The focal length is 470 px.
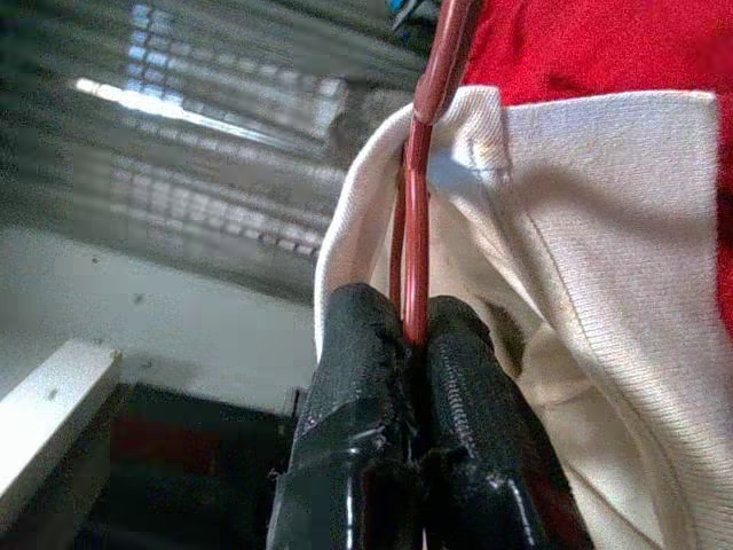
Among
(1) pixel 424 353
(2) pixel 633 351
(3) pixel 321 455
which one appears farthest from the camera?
(2) pixel 633 351

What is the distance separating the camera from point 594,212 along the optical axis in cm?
11.6

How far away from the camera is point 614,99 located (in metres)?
0.118

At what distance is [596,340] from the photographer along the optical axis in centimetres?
10.7

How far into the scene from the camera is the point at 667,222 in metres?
0.119

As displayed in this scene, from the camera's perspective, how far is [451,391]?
6.7cm

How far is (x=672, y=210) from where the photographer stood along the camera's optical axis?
119mm

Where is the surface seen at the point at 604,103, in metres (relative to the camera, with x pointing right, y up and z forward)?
(0.061, 0.043, 0.118)

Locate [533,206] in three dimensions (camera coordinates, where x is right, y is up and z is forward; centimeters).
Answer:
(4.1, 1.6, 11.4)

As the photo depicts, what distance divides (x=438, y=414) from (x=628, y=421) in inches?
2.61

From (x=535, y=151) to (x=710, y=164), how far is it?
0.047m

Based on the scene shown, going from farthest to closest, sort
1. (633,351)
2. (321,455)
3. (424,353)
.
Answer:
1. (633,351)
2. (424,353)
3. (321,455)

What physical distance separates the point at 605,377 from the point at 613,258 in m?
0.030

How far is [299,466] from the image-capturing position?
5.9 centimetres

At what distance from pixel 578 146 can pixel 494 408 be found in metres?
0.083

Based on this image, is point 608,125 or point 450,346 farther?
point 608,125

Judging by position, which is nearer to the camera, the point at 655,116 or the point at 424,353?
the point at 424,353

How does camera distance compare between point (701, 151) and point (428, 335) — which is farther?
point (701, 151)

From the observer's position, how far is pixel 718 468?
94 mm

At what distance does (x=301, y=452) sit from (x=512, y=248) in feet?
0.254

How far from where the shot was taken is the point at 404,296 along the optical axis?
86 mm

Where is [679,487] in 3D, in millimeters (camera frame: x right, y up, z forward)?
(70, -48, 102)
